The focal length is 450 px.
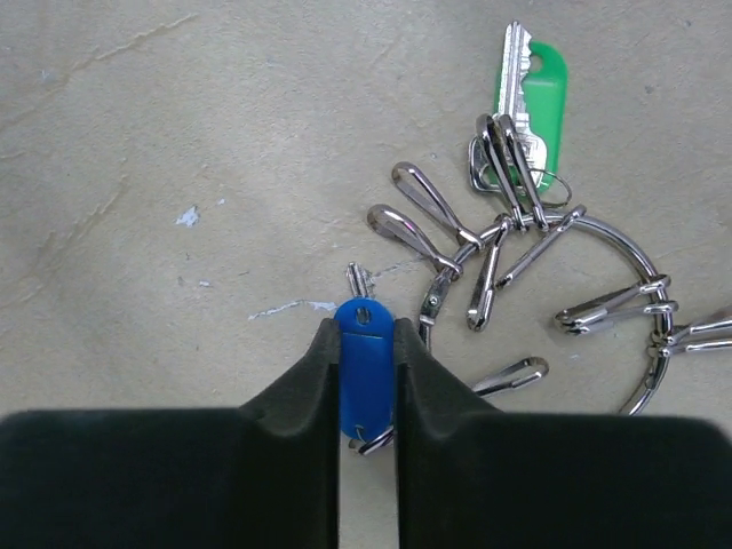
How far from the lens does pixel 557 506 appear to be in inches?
1.18

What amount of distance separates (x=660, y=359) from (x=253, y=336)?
0.461 feet

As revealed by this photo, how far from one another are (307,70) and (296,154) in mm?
27

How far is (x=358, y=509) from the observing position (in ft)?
0.53

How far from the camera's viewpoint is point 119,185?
151mm

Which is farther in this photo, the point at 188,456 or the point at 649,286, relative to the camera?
the point at 649,286

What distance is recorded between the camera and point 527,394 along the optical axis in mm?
156

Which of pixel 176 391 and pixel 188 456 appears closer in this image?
pixel 188 456

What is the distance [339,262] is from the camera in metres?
0.15

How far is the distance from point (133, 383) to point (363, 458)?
0.283 ft

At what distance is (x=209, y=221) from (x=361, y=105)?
6.4 centimetres

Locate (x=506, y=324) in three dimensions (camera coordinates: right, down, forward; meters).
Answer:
(0.045, 0.015, 0.153)

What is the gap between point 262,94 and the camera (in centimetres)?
14.6

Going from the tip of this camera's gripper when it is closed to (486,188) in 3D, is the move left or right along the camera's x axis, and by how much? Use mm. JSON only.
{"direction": "right", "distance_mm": 38}

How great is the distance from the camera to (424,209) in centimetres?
14.9

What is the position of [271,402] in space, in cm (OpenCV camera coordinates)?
(-1.8, 2.2, 8.0)

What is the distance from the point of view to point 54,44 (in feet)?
0.48

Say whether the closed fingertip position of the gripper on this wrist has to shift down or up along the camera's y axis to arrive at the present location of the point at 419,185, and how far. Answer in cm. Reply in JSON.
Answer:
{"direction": "up", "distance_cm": 4.7}

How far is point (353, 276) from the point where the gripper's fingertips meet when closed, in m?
0.02

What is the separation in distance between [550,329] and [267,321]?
9.7 cm

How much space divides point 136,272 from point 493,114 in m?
0.13

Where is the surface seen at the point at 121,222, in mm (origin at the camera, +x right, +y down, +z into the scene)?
(-86, -20, 152)

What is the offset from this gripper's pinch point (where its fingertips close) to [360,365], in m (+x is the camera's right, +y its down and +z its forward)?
(-0.003, 0.010, -0.014)

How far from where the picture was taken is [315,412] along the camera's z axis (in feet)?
0.25

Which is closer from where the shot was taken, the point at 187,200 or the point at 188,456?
the point at 188,456
